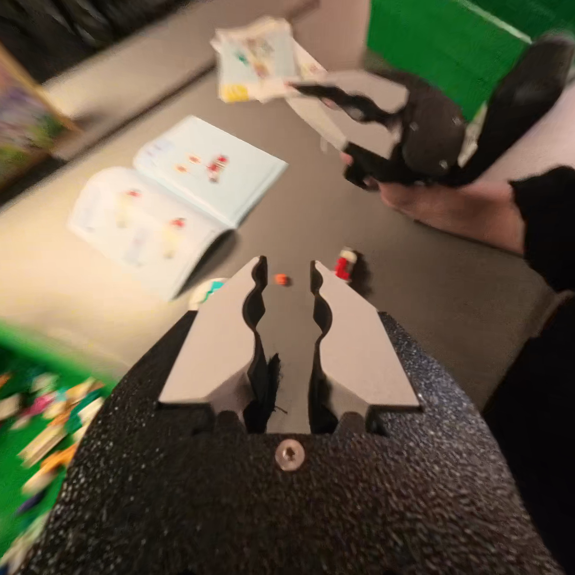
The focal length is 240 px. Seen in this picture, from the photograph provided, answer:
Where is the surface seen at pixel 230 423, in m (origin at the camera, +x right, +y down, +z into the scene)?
(-0.014, 0.033, 0.058)

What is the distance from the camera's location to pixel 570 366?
0.681 ft

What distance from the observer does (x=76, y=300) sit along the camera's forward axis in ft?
0.926

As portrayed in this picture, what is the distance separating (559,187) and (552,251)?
63 mm

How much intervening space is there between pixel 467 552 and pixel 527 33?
66.8 cm

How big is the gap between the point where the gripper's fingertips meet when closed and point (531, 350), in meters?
0.281

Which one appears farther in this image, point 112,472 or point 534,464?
point 534,464

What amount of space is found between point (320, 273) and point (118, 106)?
48.0 cm

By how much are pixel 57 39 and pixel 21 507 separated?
2755mm

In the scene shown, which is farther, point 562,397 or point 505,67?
point 505,67

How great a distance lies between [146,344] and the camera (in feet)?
0.869

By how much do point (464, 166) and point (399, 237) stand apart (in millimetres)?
99

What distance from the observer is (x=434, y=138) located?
0.217 meters

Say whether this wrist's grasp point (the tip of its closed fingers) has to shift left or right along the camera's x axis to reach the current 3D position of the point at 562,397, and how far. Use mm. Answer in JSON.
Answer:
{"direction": "right", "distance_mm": 225}

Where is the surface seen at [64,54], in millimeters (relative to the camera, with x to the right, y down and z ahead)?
(-1494, -1564, 1616)

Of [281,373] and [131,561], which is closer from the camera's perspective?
[131,561]

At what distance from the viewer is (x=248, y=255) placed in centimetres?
29.8

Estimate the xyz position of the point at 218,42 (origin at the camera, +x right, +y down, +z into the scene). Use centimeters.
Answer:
(-12.2, -43.3, 42.6)

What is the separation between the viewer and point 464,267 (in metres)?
0.288

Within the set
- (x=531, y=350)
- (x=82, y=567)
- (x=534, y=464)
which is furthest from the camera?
(x=531, y=350)

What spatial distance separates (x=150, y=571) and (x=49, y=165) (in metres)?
0.498

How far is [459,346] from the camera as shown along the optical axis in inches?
10.18

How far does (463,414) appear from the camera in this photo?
0.061 m

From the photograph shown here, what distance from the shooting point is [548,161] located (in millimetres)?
338

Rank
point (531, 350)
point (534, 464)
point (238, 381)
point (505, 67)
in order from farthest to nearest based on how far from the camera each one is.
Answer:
1. point (505, 67)
2. point (531, 350)
3. point (534, 464)
4. point (238, 381)

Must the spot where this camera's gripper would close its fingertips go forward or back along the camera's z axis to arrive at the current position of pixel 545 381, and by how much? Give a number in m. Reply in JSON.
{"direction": "forward", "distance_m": 0.065}

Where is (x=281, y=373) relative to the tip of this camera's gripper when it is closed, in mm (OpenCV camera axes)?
(-6, 105, 101)
